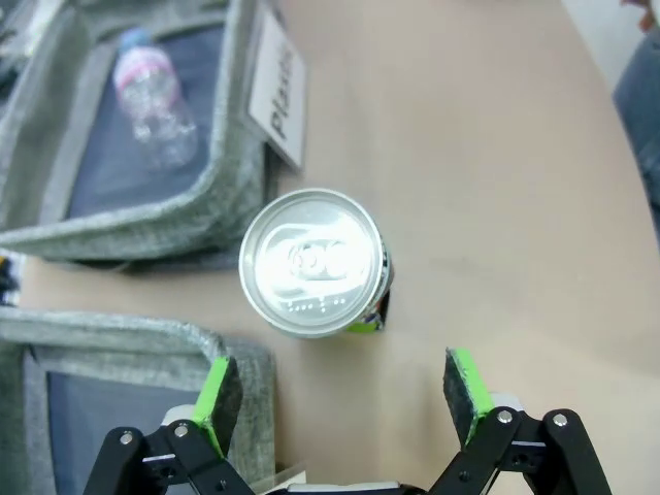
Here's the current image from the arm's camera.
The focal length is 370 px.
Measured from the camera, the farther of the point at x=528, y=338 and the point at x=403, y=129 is the point at x=403, y=129.
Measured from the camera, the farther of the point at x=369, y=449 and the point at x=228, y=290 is the point at x=228, y=290.
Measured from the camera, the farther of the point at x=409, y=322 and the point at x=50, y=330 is the point at x=409, y=322.
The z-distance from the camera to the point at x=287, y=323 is 13 centimetres.
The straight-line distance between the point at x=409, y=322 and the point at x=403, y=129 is 15 centimetres.
